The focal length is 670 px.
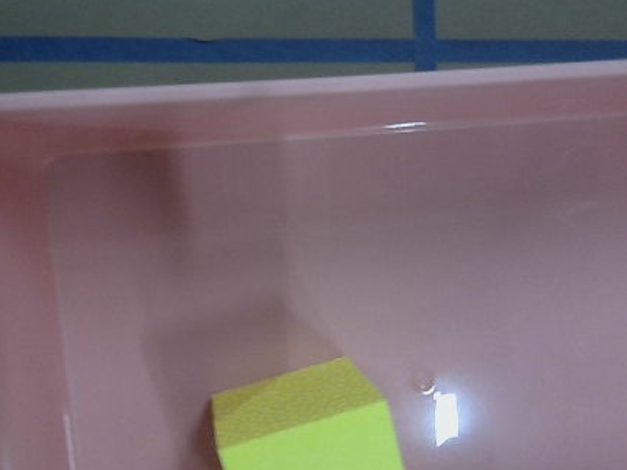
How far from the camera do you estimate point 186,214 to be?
0.27m

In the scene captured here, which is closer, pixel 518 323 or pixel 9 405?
pixel 9 405

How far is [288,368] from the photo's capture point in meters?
0.28

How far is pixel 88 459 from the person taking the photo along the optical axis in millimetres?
272

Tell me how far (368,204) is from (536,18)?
4.26 inches

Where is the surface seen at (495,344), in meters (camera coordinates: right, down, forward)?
(0.079, 0.047, 0.300)

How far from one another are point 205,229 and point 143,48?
0.08m

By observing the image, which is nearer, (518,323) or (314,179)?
(314,179)

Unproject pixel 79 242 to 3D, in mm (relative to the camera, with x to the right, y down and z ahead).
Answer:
(-93, 3, 263)

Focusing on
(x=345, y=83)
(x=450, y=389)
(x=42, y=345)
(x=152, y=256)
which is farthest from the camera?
(x=450, y=389)

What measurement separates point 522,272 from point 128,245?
0.552ft

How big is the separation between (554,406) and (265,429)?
0.485ft

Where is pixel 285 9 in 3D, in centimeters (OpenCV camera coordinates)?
(-1.1, -9.2, 27.3)

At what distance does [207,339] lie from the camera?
0.906 ft

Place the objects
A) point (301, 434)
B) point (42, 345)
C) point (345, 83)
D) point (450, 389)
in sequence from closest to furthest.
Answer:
1. point (345, 83)
2. point (301, 434)
3. point (42, 345)
4. point (450, 389)

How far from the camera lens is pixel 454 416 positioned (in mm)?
299

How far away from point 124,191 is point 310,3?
0.11m

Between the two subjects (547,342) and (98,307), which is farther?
(547,342)

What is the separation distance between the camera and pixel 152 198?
26.6 centimetres

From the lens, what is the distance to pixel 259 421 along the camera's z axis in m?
0.24

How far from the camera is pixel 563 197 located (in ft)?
0.98

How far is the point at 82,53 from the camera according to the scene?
0.26 meters
